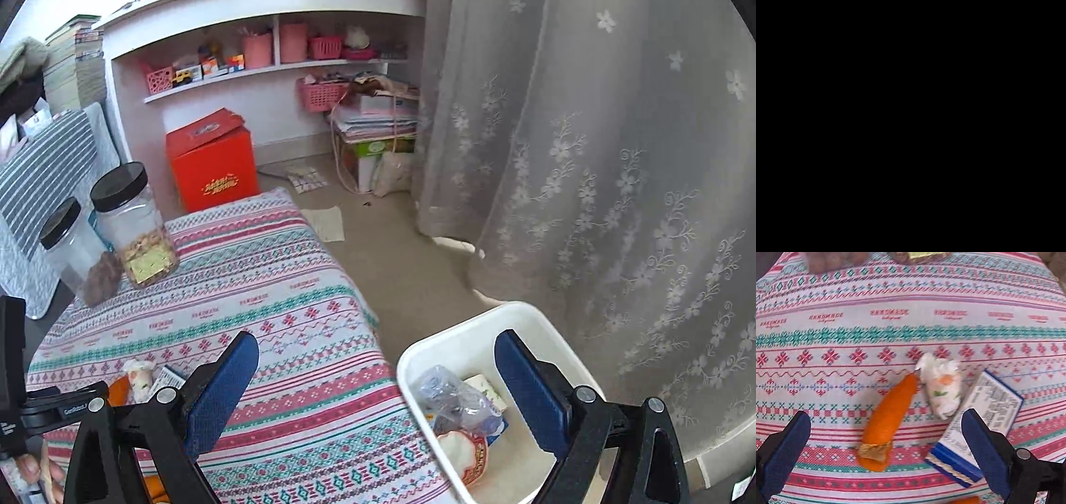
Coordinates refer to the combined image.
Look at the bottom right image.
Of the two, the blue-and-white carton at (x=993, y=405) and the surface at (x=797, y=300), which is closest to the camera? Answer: The blue-and-white carton at (x=993, y=405).
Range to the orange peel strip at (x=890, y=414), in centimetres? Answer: 16.3 centimetres.
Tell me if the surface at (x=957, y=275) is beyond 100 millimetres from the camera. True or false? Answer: True.
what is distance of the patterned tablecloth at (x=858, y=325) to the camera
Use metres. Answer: 0.204 metres.
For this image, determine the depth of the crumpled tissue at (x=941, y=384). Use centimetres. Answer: 17.3 centimetres.
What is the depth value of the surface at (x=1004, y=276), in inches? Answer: 10.0 inches.
